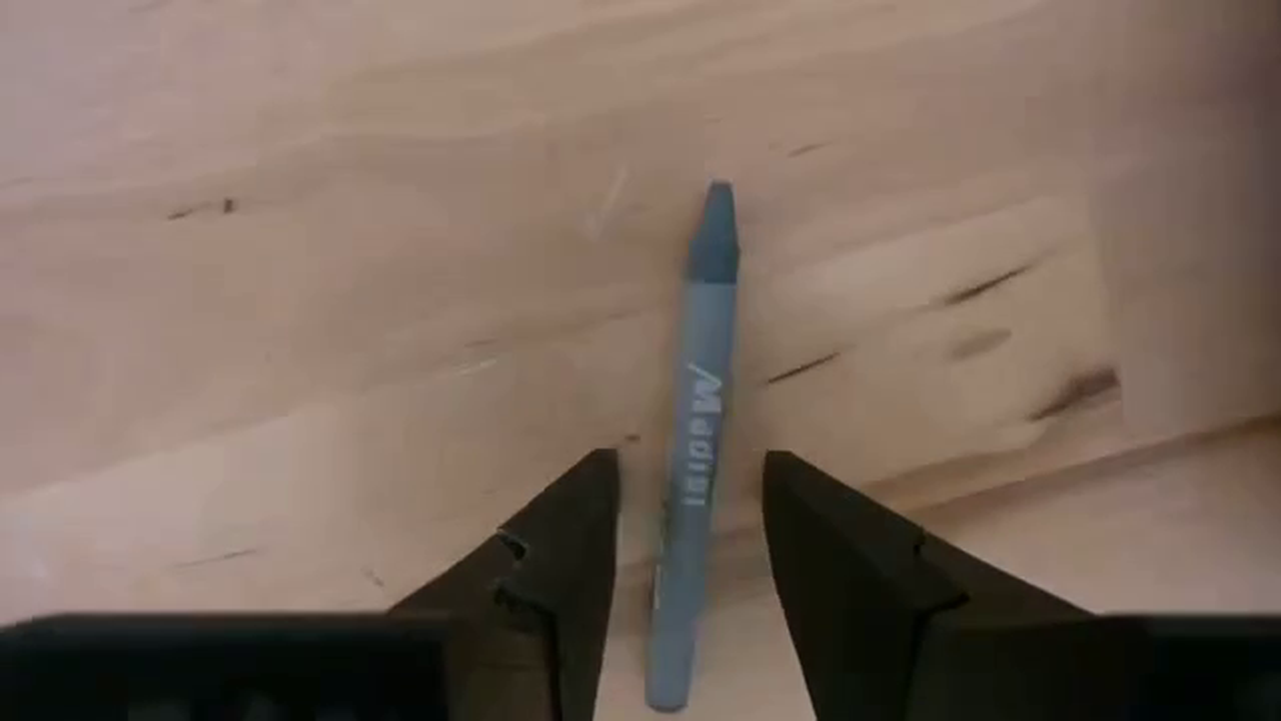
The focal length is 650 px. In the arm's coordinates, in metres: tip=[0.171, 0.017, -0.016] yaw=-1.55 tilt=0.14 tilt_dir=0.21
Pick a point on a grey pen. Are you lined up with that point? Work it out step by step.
Grey pen: pixel (713, 249)
Spot straight below the gripper: (696, 473)
Gap right in the picture ≈ 0.002 m
Gap up in the picture ≈ 0.038 m
Picture right, in the arm's axes = (cos(yaw), sin(yaw)) = (cos(-1.55), sin(-1.55)) = (0.021, -1.000)
Picture up, in the arm's axes = (-sin(yaw), cos(yaw)) = (1.000, 0.021)
Move = gap right × picture right + gap up × picture up = 0.002 × (0.021, -1.000) + 0.038 × (1.000, 0.021) = (0.038, -0.001) m
Goal = tip + move = (0.171, 0.017) + (0.038, -0.001) = (0.209, 0.016) m
Length of the move = √(0.038² + (-0.001)²) = 0.038 m
Lined up (within 0.02 m)? 0.038 ≥ 0.02, so no
